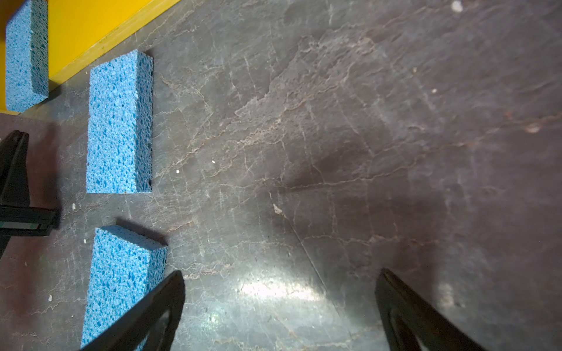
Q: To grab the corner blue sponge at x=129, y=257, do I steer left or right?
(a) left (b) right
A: (a)
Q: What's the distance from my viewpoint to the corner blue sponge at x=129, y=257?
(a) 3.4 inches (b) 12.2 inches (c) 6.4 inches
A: (c)
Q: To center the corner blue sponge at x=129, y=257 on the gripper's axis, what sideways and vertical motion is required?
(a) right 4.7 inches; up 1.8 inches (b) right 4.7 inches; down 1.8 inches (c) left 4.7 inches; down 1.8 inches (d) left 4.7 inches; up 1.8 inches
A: (c)
